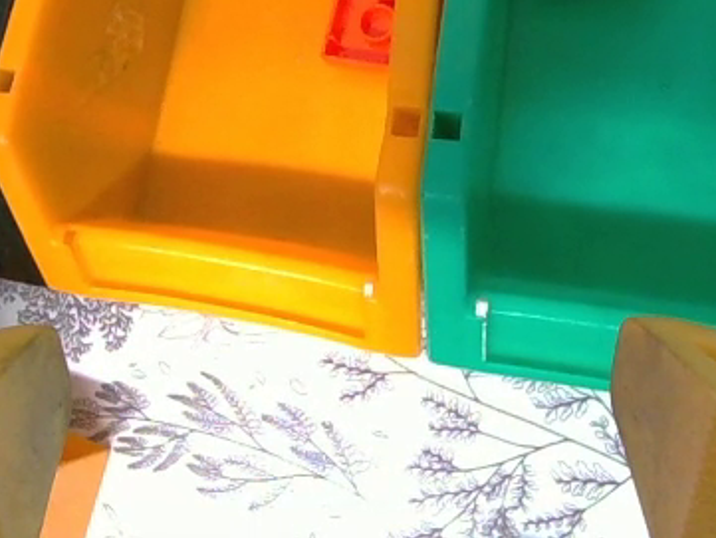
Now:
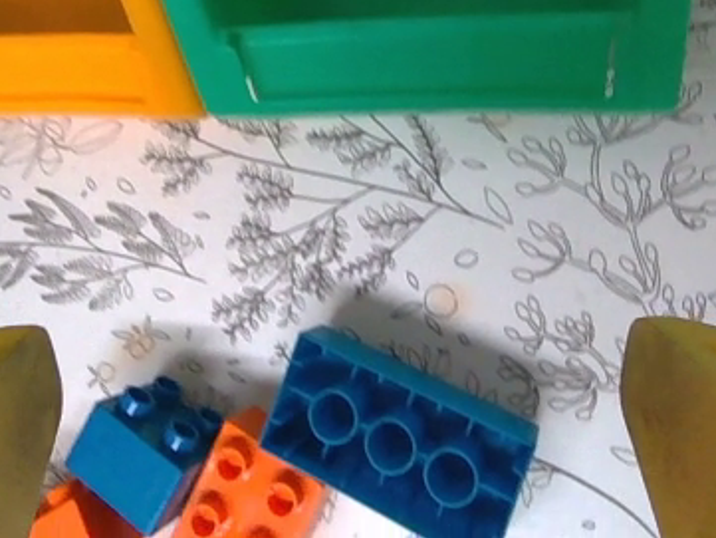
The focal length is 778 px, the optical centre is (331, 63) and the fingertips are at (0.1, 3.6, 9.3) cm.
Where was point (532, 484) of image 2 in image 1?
out of view
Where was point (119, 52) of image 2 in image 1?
[354, 294]
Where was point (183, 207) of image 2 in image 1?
[360, 421]
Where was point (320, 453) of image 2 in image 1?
out of view
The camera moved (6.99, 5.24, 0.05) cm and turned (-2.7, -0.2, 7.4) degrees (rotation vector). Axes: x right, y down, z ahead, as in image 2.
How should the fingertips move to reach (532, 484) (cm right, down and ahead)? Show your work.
In image 1: out of view, so can't triangulate
Depth ≈ 20.0 cm
Right of the camera ≈ 5.2 cm
Down from the camera ≈ 11.0 cm
From the fingertips = (right, down, depth) - fingertips = (5.2, 11.0, 20.0) - (0.1, 3.6, 9.3) = (5.1, 7.4, 10.7) cm
Is that point where the fingertips would close? no
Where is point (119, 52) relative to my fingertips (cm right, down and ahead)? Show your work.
In image 1: (354, 294)
Lens distortion: small
Without the rotation = (354, 294) rotated by (2.7, 0.2, -7.4) degrees = (383, 250)
Disparity in x = 383 - 119 = 264 px
Pixels from centre = 383 - 331 = 52 px
Depth = (focal length * move right - pixels from centre * move ahead) / disparity = (778 * 6.99 - 52 * 0.05) / 264 = (5438.22 - 2.6) / 264 = 5435.62 / 264 = 20.6 cm
Right of the camera = (x - centre x) * depth / focal length = (119 - 331) * 20.6 / 778 = -5.6 cm
Down from the camera = (y - centre y) * depth / focal length = (52 - 63) * 20.6 / 778 = -0.3 cm
From the fingertips = (right, down, depth) - fingertips = (-5.6, -0.3, 20.6) - (0.1, 3.6, 9.3) = (-5.7, -3.9, 11.3) cm
Is that point where the fingertips would close? no
